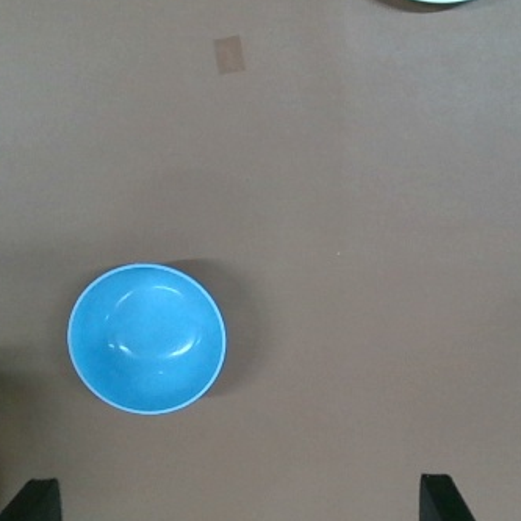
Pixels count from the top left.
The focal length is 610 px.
- To centre the blue bowl at pixel column 146, row 329 in the photo, should the camera be panned left or right?
- left
- Before grasping, the arm should get the blue bowl at pixel column 146, row 329 into the image centre. Should the camera yaw right or left?
- left
